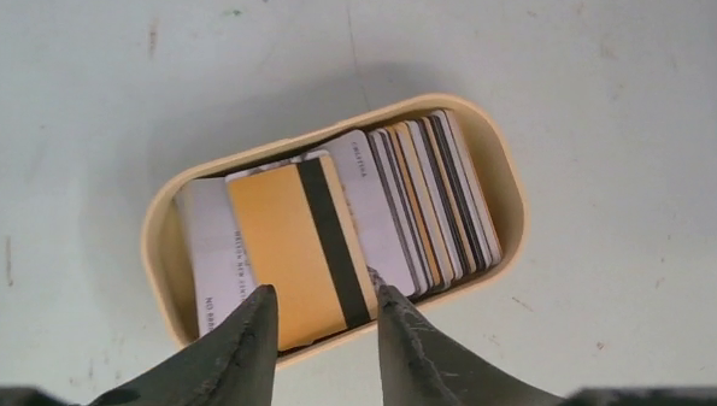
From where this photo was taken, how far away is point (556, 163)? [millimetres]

About 329mm.

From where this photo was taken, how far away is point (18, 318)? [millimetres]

About 250mm.

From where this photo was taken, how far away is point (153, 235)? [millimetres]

About 234mm.

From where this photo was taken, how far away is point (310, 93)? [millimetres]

About 302mm.

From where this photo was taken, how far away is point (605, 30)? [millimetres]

About 351mm.

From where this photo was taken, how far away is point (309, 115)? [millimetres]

About 299mm.

